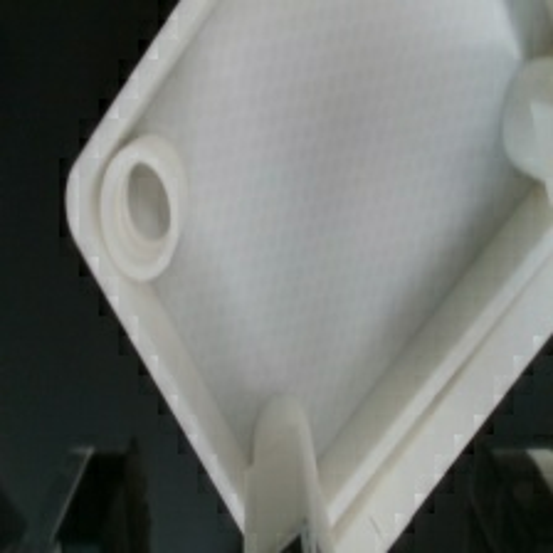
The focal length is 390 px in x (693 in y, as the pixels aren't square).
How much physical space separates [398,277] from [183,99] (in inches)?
4.83

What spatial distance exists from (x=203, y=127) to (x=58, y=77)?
2.71 inches

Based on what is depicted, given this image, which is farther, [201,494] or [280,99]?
[201,494]

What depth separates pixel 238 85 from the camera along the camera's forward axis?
0.620 ft

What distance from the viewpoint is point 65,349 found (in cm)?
20.7

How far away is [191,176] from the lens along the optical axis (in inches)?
7.67

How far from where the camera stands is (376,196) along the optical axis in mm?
203

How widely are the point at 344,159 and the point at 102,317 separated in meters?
0.13

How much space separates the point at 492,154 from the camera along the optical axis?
0.665 feet

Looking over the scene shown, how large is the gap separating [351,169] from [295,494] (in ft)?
0.31

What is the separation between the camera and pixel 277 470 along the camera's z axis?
0.590 ft

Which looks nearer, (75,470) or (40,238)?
(75,470)

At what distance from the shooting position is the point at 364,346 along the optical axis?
21.6 cm

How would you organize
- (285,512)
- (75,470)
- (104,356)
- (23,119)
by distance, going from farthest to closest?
(104,356)
(23,119)
(285,512)
(75,470)

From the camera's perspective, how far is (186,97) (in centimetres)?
18.8

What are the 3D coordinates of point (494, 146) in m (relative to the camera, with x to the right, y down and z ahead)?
(0.111, -0.036, 0.202)

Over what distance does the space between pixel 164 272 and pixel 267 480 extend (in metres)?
0.08

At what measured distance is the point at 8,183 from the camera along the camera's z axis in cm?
19.1

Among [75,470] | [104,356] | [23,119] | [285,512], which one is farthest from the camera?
[104,356]

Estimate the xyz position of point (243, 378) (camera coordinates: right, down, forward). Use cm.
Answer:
(-2.1, 3.3, 21.5)

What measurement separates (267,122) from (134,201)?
6.9 centimetres

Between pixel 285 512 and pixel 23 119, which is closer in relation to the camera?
pixel 285 512

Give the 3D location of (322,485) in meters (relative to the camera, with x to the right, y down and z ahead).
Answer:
(0.023, 0.065, 0.213)
